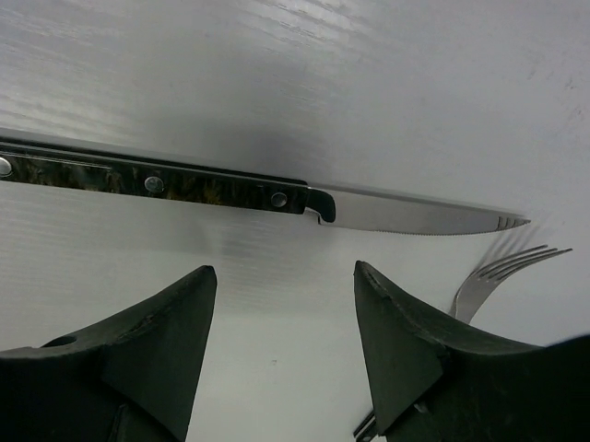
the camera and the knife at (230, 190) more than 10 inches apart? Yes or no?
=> no
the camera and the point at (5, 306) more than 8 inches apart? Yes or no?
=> no
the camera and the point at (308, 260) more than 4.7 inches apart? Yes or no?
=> yes
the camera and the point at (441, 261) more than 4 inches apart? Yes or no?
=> yes
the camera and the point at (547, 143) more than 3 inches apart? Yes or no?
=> yes
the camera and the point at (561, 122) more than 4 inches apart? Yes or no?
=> yes
